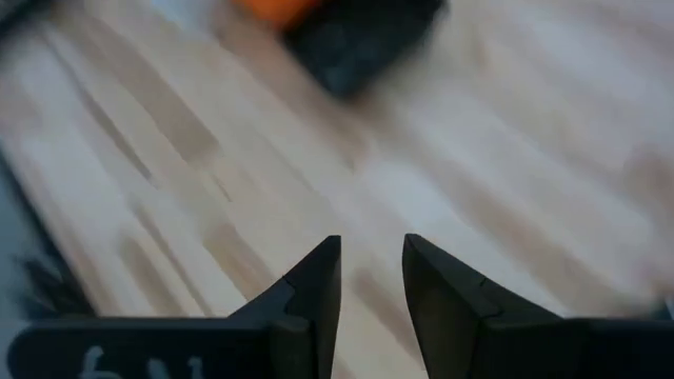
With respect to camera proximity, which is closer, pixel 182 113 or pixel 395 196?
pixel 395 196

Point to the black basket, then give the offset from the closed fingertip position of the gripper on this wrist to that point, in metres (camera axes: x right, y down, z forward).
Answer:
[363,43], offset (0.016, -0.184, 0.270)

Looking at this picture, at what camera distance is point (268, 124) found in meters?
0.381

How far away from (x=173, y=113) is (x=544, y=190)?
41.2 centimetres

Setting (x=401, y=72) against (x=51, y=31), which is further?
(x=51, y=31)

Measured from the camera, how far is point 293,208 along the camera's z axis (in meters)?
0.353

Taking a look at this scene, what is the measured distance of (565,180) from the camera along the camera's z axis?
0.319m

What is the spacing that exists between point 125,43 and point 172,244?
0.924 feet

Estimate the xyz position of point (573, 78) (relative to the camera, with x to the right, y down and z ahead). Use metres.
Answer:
(0.237, -0.115, 0.341)

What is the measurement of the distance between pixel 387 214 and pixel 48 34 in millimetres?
527

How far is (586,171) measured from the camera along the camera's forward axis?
1.044 ft

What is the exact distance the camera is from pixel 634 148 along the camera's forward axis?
31.6 cm

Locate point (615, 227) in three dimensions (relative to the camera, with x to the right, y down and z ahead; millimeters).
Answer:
(248, 33, 303)

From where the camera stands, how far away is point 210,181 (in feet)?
1.229

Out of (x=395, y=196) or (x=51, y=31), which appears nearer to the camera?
(x=395, y=196)

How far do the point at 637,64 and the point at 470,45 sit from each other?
161 mm

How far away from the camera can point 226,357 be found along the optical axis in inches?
1.41

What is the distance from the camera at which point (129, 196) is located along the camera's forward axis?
0.385 metres
